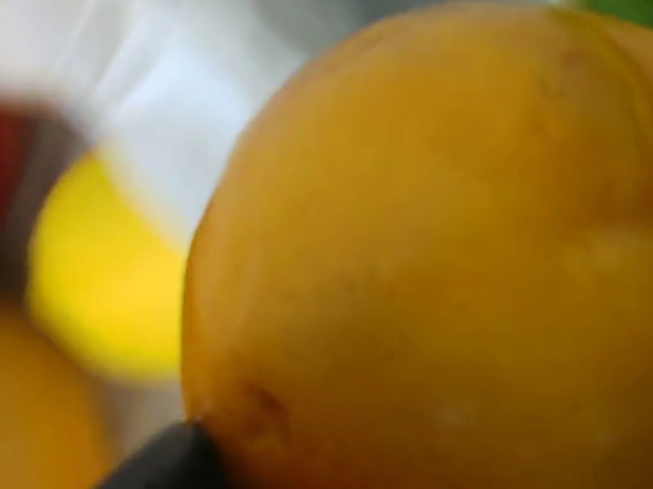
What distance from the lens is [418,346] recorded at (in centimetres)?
9.9

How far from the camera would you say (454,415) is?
0.097 m

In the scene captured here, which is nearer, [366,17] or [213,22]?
[213,22]

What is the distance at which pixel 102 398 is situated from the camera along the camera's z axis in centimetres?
31.3

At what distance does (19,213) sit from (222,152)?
0.371ft

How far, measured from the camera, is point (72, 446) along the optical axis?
0.987 feet

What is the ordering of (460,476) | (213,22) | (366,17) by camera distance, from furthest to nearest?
(366,17) > (213,22) > (460,476)

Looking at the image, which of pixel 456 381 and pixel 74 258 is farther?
pixel 74 258

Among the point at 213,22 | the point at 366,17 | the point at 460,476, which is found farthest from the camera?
the point at 366,17

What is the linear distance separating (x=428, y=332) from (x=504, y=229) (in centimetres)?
1.2

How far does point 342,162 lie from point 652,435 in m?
0.038

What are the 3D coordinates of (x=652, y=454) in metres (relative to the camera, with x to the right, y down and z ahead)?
(0.029, 0.019, 0.096)

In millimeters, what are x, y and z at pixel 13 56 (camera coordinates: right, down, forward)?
(-69, -42, 263)

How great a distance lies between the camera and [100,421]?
31.1 cm

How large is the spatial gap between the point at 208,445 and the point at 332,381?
0.018 meters

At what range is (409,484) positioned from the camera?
99mm

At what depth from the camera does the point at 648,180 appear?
104 millimetres

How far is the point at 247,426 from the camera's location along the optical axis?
108 mm

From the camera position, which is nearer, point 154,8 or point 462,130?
point 462,130

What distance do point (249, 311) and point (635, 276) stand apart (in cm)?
3.6

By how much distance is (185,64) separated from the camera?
244mm

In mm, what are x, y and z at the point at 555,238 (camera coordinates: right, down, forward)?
(21, -1, 99)
